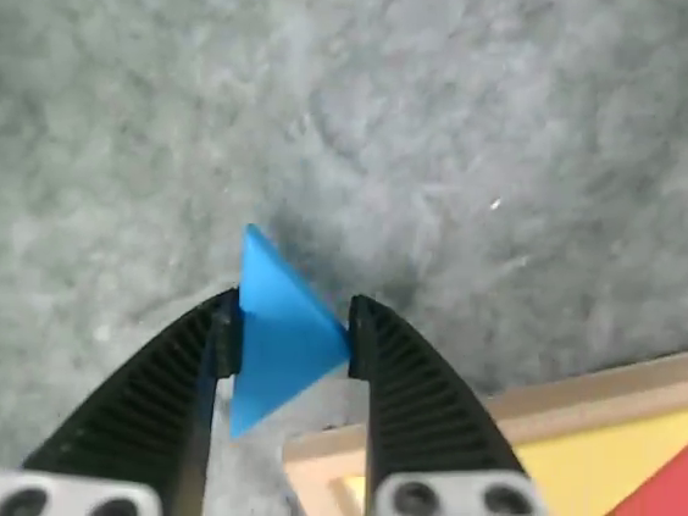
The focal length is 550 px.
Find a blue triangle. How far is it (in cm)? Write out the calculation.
Location: (276, 331)
Opposite edges: (243, 331), (347, 338)
Size in pixels = √((347 - 243)² + (338 - 331)²) = 104 px
Real size ≈ 2.2 cm
Distance = focal length · real size / size in pixels = 550 · 2.2 / 104 = 11.6 cm
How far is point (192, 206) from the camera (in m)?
0.124
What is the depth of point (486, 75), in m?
0.111
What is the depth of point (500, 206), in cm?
12.4
